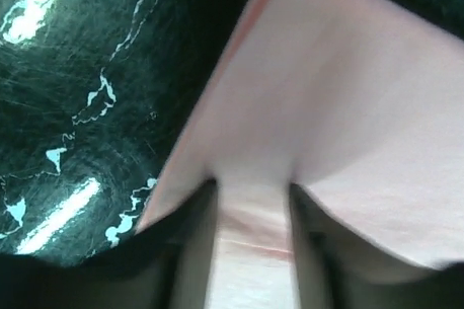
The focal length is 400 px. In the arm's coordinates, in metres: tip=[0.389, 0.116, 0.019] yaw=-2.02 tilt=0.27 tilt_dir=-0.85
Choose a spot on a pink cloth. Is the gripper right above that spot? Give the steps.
Pink cloth: pixel (435, 149)
Going straight down, the gripper lands at: (249, 185)
Offset right in the picture: about 0.070 m
Offset up in the picture: about 0.015 m
Picture right, in the arm's axes = (cos(yaw), sin(yaw)) = (cos(-2.02), sin(-2.02)) = (-0.434, -0.901)
Picture up, in the arm's axes = (-sin(yaw), cos(yaw)) = (0.901, -0.434)
Move = offset right * picture right + offset up * picture up = 0.070 * (-0.434, -0.901) + 0.015 * (0.901, -0.434) = (-0.017, -0.070) m
New position = tip + move = (0.389, 0.116) + (-0.017, -0.070) = (0.372, 0.046) m
Distance to move = sqrt((-0.017)^2 + (-0.070)^2) = 0.072 m
Lined up (within 0.02 m)? 0.072 >= 0.02, so no
